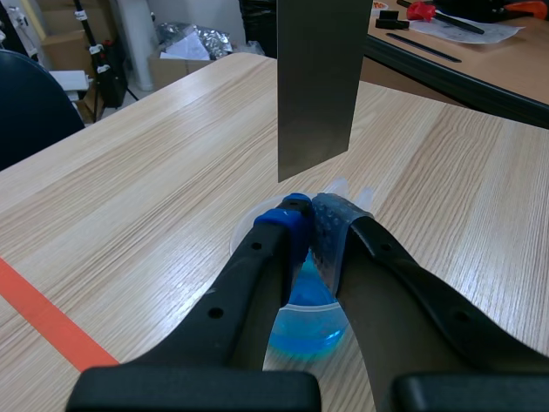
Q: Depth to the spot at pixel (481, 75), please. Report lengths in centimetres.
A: 55.7 centimetres or so.
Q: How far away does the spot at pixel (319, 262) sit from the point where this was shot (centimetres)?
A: That's 12.8 centimetres.
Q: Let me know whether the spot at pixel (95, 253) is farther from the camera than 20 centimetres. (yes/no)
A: Yes
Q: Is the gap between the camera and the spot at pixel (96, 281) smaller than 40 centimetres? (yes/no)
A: Yes
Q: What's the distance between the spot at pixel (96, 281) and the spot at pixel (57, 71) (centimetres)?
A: About 197.2 centimetres.
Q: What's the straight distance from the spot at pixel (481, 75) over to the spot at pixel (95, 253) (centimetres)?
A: About 61.6 centimetres, straight-line.
